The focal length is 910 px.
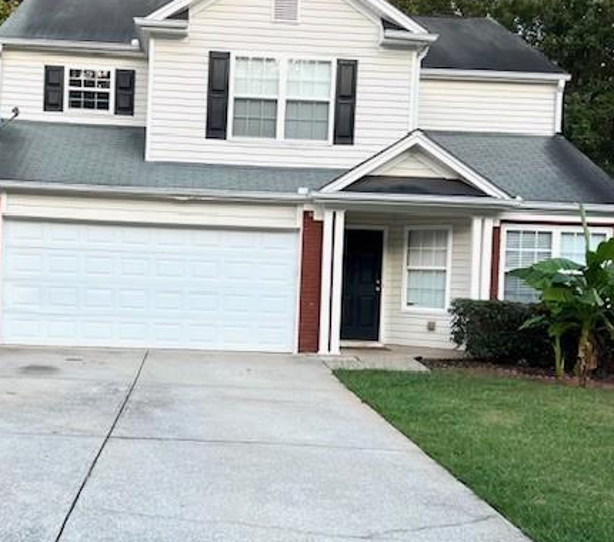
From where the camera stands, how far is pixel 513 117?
18.5 m

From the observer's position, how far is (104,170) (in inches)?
604

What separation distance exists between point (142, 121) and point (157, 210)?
3219 mm

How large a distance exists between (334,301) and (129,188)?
3875mm

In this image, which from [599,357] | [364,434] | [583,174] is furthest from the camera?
[583,174]

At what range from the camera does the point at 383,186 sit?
1511cm

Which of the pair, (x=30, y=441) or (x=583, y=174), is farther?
(x=583, y=174)

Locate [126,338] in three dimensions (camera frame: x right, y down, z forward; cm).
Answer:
(-301, 113, 1514)

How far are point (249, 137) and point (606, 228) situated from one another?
6.54m

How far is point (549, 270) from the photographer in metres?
12.9

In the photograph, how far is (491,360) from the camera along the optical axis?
1486 cm

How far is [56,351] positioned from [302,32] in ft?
23.1

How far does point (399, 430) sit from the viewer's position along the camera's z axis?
29.0ft

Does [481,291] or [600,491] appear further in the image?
[481,291]

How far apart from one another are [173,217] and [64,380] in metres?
4.54

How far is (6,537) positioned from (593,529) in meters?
3.41

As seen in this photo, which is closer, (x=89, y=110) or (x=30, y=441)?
(x=30, y=441)

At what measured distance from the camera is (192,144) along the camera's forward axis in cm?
1614

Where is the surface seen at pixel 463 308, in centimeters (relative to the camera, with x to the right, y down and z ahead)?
(249, 60, 1456)

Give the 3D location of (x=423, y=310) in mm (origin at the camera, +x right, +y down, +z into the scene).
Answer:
(2094, 701, 16438)

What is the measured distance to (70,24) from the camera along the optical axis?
18.2 metres

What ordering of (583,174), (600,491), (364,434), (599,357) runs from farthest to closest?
(583,174)
(599,357)
(364,434)
(600,491)

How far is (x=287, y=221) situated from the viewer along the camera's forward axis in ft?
50.3
